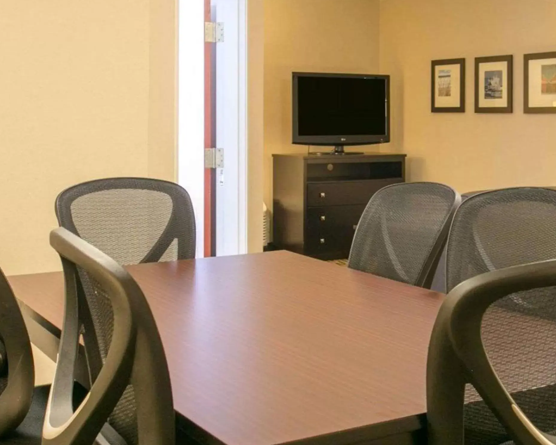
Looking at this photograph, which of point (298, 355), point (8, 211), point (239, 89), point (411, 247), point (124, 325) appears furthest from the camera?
point (239, 89)

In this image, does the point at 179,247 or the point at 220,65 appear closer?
the point at 179,247

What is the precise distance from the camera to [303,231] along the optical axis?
7.18 meters

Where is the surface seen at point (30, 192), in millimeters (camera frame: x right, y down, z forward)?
(-1065, -132, 3866)

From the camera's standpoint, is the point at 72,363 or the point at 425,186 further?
the point at 425,186

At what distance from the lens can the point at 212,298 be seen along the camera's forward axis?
230cm

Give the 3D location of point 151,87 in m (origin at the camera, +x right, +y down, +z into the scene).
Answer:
(-0.59, -0.63, 4.12)

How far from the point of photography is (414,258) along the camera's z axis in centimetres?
265

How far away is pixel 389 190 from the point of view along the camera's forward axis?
2.78m

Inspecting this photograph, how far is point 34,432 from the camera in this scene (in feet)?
6.79

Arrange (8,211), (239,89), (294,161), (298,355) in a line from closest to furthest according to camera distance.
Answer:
(298,355)
(8,211)
(239,89)
(294,161)

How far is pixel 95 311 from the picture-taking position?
1336 millimetres

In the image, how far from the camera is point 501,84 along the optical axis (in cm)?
674

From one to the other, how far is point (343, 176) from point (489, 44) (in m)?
1.63

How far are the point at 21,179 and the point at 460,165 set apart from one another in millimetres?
4282

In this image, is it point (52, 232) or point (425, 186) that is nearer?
point (52, 232)

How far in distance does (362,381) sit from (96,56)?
2810mm

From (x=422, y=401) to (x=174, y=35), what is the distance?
3187 millimetres

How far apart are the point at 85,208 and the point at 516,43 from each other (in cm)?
454

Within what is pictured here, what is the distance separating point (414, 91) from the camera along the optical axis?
7704 mm

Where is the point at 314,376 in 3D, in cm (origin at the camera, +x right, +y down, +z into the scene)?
(7, 27, 156)

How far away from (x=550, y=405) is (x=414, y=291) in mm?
1082

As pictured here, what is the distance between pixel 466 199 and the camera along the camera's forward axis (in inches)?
95.9
